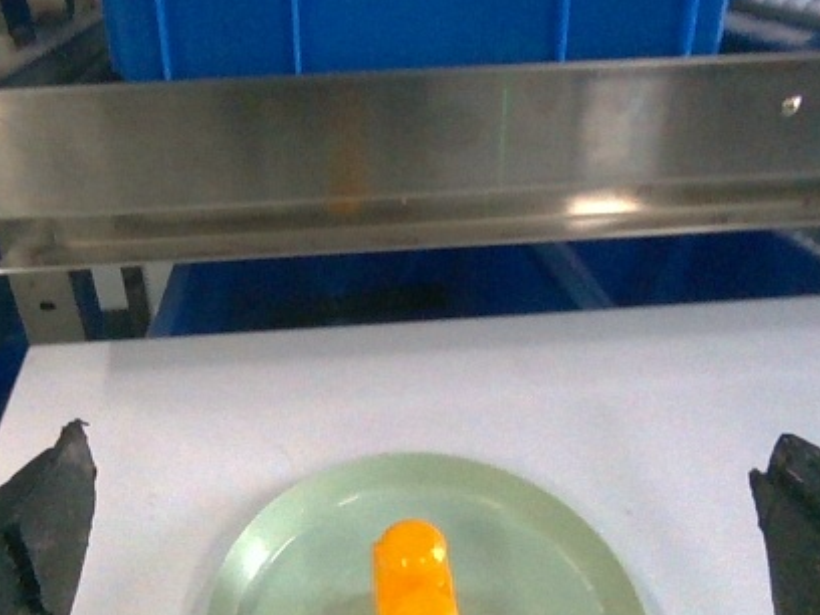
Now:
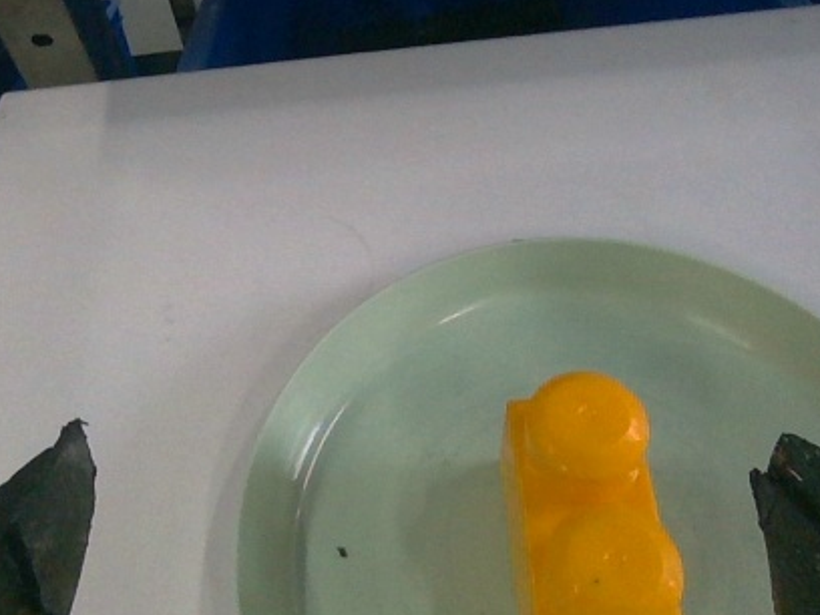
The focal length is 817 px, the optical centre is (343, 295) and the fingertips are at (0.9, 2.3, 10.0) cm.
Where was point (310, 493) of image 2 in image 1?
[249, 614]
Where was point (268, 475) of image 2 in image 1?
[222, 599]
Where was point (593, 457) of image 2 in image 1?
[417, 563]
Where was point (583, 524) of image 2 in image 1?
[409, 597]
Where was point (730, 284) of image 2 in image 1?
[512, 480]
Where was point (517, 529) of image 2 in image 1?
out of view
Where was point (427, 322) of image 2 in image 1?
[327, 505]
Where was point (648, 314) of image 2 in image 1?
[464, 501]
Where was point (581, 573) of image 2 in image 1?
out of view
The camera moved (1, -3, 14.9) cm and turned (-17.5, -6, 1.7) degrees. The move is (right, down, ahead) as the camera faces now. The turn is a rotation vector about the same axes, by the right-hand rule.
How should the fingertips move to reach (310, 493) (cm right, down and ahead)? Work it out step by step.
Same point in image 1: (249, 614)
Lens distortion: small
Corrected for the turn = (249, 614) rotated by (17.5, 6, -1.7) degrees = (344, 350)
Shift in y = 350 - 493 = -143 px
Pixels from centre = 350 - 295 = 55 px
Depth = (focal length * move down - pixels from centre * move ahead) / shift = (817 * (-3) - 55 * 14.9) / (-143) = (-2451 - 819.5) / (-143) = -3270.5 / (-143) = 22.9 cm
Right of the camera = (x - centre x) * depth / focal length = (310 - 343) * 22.9 / 817 = -0.9 cm
Down from the camera = (y - centre y) * depth / focal length = (493 - 295) * 22.9 / 817 = 5.5 cm
Offset = (right, down, depth) - fingertips = (-0.9, 5.5, 22.9) - (0.9, 2.3, 10.0) = (-1.8, 3.2, 12.9) cm
Between the fingers? no
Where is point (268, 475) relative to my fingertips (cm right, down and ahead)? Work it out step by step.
Same point in image 1: (222, 599)
Lens distortion: small
Corrected for the turn = (222, 599) rotated by (17.5, 6, -1.7) degrees = (319, 337)
Shift in y = 337 - 475 = -138 px
Pixels from centre = 337 - 295 = 42 px
Depth = (focal length * move down - pixels from centre * move ahead) / shift = (817 * (-3) - 42 * 14.9) / (-138) = (-2451 - 625.8) / (-138) = -3076.8 / (-138) = 22.3 cm
Right of the camera = (x - centre x) * depth / focal length = (268 - 343) * 22.3 / 817 = -2.0 cm
Down from the camera = (y - centre y) * depth / focal length = (475 - 295) * 22.3 / 817 = 4.9 cm
Offset = (right, down, depth) - fingertips = (-2.0, 4.9, 22.3) - (0.9, 2.3, 10.0) = (-2.9, 2.6, 12.3) cm
Between the fingers? no
